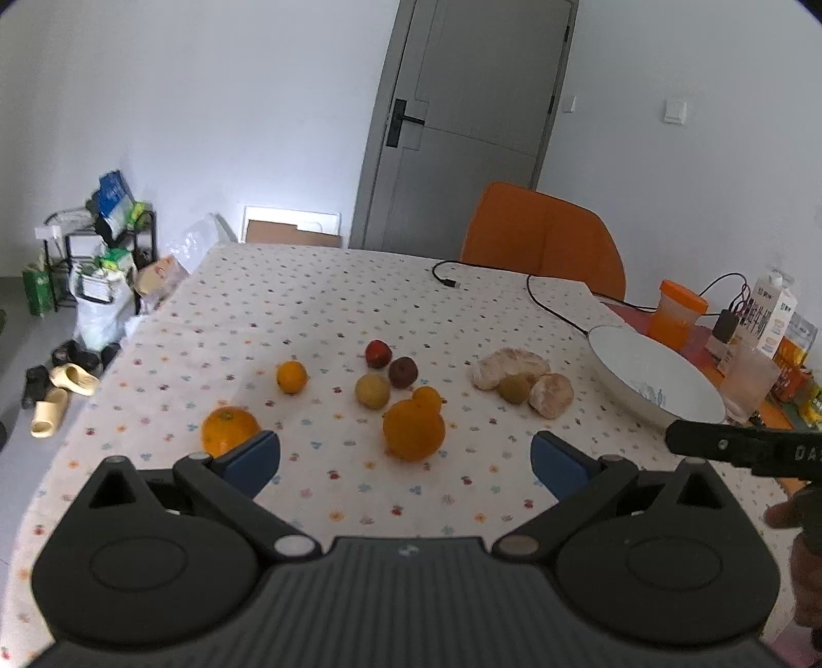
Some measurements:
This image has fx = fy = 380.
**Pushed sideways the long way to the frame's border, which border does the large orange at pixel (226, 427) hit, left or right?**
right

**If the yellow-green fruit at pixel (372, 390) were knocked directly away from the large orange at pixel (226, 427), would it slide toward the right or left edge of the picture?**
right

**Hit the orange-lidded container at pixel (680, 307) sideways toward the farthest side edge of the frame. Which way is that, right or left?**
left

